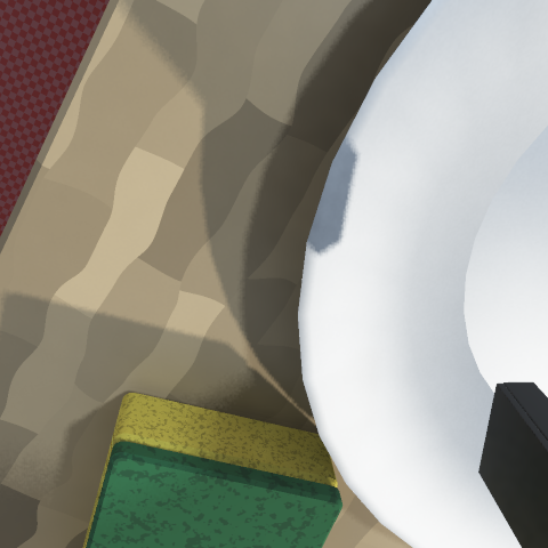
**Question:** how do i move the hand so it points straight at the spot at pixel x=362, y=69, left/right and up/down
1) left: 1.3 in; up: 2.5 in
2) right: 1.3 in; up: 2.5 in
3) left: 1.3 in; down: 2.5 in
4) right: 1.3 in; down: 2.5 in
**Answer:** 2)

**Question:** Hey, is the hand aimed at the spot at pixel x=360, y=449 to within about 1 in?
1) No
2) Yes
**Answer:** 1)

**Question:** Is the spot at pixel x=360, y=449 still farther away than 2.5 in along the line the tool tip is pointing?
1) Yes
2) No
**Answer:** 2)

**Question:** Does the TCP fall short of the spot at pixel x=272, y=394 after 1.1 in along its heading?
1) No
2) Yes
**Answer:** 2)

